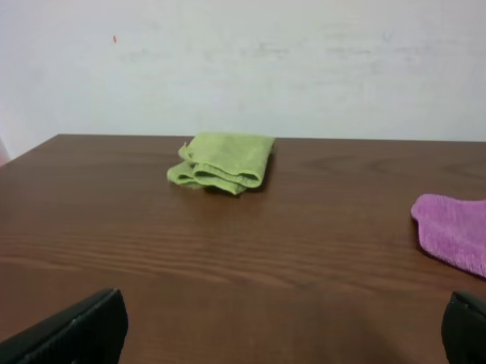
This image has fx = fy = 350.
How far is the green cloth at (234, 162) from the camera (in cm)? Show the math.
Real size ≈ 12.4 cm
Edge pixels: (180, 155), (265, 167)
Size in the image = √((265 − 180)² + (167 − 155)²) = 86 px
Distance from the camera = focal length × real size ÷ size in the image = 350 × 12.4 ÷ 86 = 50.5 cm
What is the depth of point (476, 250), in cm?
34.8
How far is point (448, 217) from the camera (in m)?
0.399
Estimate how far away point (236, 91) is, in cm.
63.4
